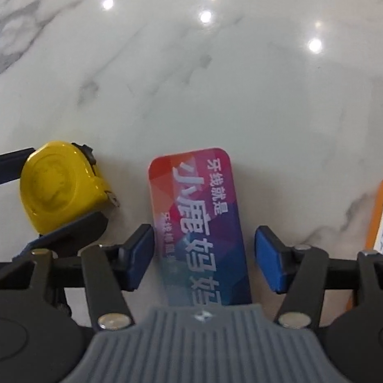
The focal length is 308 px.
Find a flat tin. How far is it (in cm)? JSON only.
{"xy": [200, 224], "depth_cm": 13.2}
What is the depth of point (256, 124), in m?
0.192
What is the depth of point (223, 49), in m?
0.205
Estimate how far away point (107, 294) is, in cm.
6.7
